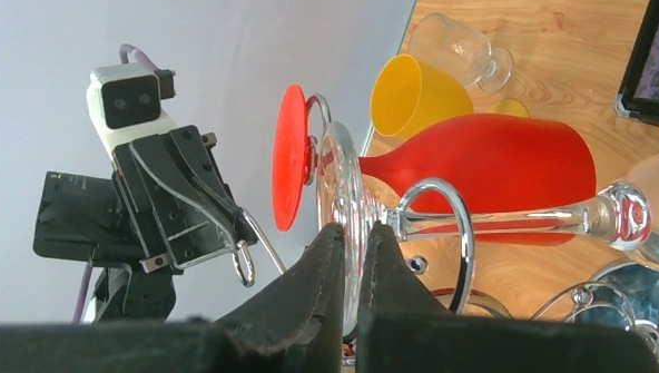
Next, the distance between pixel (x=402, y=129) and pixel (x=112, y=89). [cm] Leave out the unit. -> 24.8
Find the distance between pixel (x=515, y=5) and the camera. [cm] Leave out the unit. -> 56.1
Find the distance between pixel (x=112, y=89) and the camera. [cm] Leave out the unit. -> 35.7
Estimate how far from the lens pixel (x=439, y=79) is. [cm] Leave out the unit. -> 45.7
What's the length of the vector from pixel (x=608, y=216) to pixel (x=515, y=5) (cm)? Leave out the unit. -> 46.8
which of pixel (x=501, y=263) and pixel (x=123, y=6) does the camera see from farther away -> pixel (x=123, y=6)
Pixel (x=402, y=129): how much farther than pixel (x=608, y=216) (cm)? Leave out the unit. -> 28.1
